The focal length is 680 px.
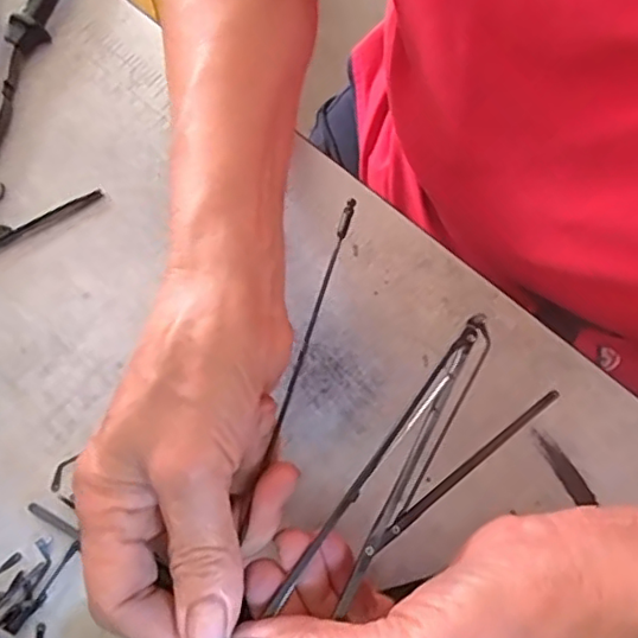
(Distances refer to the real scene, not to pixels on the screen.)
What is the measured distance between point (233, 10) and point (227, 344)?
0.454 feet

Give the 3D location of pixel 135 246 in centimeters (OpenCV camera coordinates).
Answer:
(-8.9, -3.6, 33.2)

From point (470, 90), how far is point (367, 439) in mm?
155

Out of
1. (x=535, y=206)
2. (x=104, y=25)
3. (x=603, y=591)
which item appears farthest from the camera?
(x=104, y=25)

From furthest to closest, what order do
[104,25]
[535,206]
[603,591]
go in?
1. [104,25]
2. [535,206]
3. [603,591]

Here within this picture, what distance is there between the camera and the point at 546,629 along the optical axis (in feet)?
0.647

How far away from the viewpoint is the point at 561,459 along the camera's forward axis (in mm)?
296

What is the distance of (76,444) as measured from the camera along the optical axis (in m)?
0.310

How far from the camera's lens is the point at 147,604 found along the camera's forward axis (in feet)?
0.733

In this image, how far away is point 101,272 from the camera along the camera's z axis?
329mm

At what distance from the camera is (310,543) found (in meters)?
0.235

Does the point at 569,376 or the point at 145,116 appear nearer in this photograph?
the point at 569,376

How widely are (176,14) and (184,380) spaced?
0.158 metres

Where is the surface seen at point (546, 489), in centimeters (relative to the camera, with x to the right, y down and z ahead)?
(9.9, 7.4, 29.5)

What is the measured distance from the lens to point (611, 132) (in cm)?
23.8

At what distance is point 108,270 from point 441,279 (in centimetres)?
16.0

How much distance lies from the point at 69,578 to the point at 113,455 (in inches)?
4.48

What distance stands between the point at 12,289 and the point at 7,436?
0.069 meters

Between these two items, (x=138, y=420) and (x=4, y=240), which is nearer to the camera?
(x=138, y=420)

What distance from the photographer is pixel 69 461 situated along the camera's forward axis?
30.8 cm

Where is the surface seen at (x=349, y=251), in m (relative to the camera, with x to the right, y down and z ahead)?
(0.015, -0.032, 0.323)

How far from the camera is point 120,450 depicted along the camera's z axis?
215 millimetres

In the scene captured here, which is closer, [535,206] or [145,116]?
[535,206]
